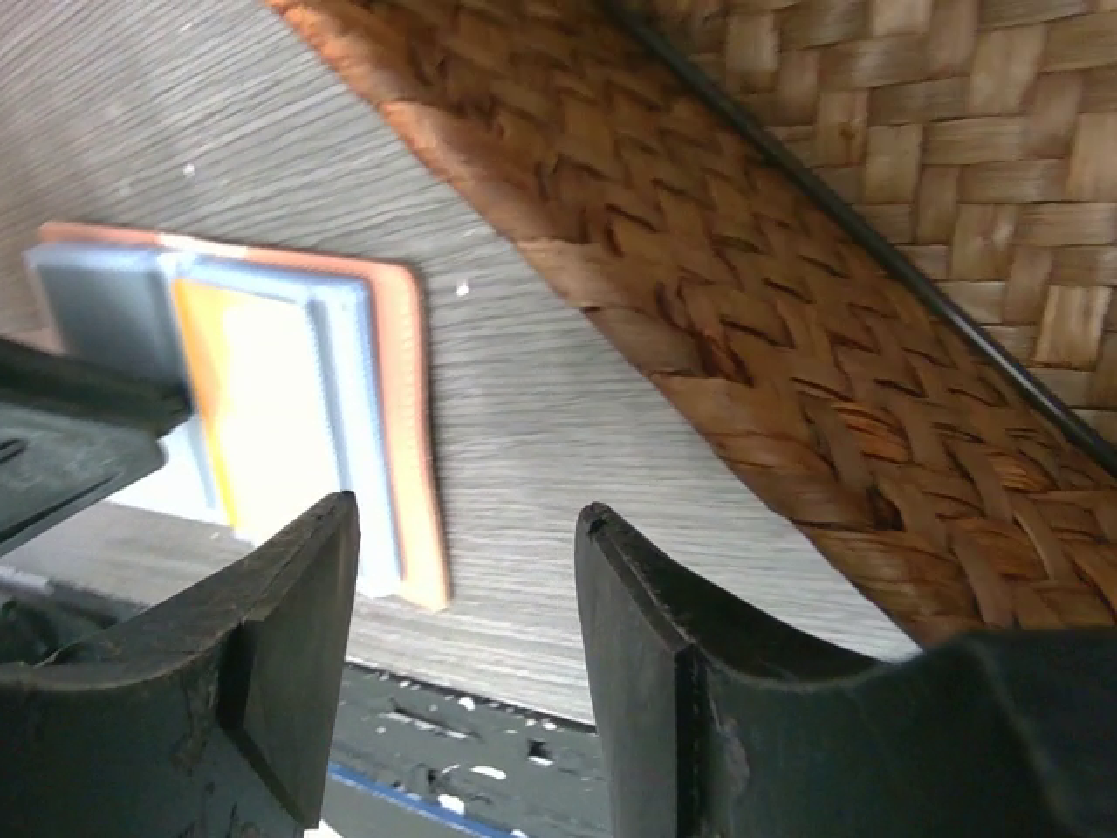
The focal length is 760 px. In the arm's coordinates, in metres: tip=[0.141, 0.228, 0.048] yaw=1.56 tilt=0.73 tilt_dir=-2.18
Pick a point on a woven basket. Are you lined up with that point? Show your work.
Woven basket: at (1009, 123)
Going straight down, the gripper lands at: (563, 443)
Error right in the picture: about 0.069 m
Error up in the picture: about 0.075 m
Picture right, in the arm's axes = (cos(yaw), sin(yaw)) = (cos(1.56), sin(1.56)) = (0.011, 1.000)
Picture up, in the arm's axes = (-sin(yaw), cos(yaw)) = (-1.000, 0.011)
Move = error right * picture right + error up * picture up = 0.069 * (0.011, 1.000) + 0.075 * (-1.000, 0.011) = (-0.074, 0.070) m
New position = tip + move = (0.141, 0.228) + (-0.074, 0.070) = (0.067, 0.298) m
Distance to move = sqrt((-0.074)^2 + 0.070^2) = 0.102 m
Lined up (within 0.02 m)? 0.102 >= 0.02, so no
